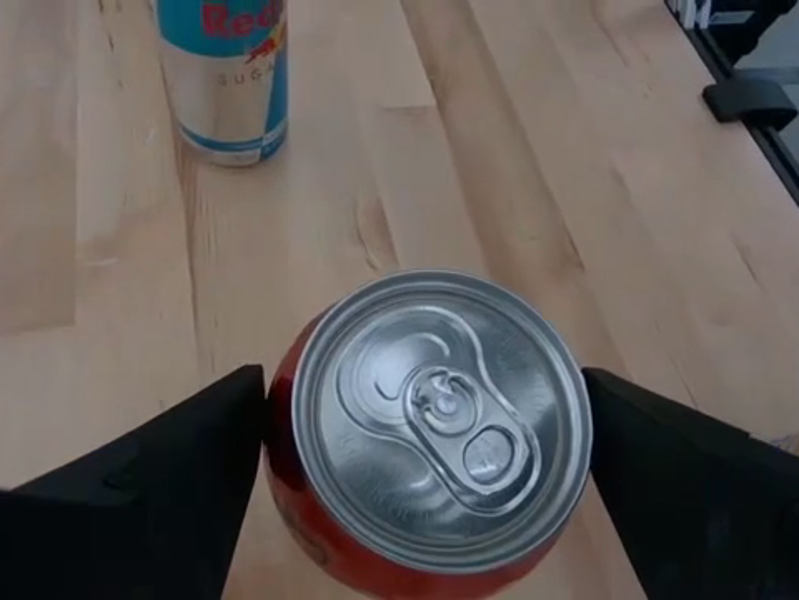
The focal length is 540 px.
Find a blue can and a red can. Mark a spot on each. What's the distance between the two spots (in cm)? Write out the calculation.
Blue can: pixel (225, 75), depth ≈ 20.9 cm
Red can: pixel (423, 442), depth ≈ 8.9 cm
Difference across the image ≈ 13.1 cm
Depth difference = 20.9 - 8.9 = 12.0 cm
Total distance = √(difference across the image² + depth difference²) = √(13.1² + 12.0²) = 17.8 cm
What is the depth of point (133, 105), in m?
0.245
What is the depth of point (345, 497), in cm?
8.5
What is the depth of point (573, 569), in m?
0.193
